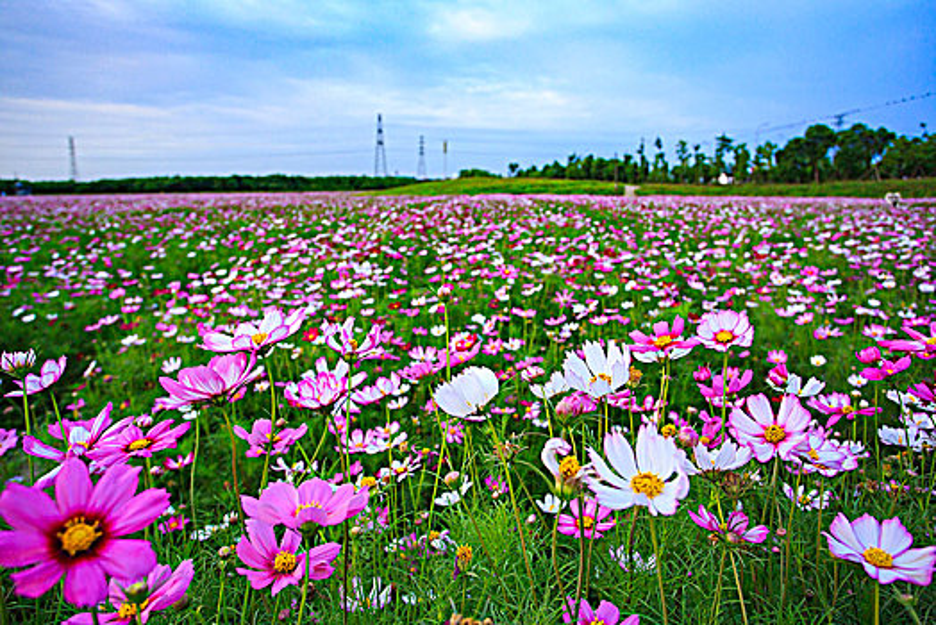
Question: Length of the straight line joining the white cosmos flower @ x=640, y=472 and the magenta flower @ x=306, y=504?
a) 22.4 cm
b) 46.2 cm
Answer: a

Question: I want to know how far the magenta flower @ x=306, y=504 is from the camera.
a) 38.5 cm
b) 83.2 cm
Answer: a

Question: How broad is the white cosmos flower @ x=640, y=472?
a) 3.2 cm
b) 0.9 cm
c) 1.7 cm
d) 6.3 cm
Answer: d

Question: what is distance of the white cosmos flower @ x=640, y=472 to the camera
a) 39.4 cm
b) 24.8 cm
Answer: a

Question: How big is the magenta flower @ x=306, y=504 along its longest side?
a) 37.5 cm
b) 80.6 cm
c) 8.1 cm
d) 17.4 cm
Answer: c

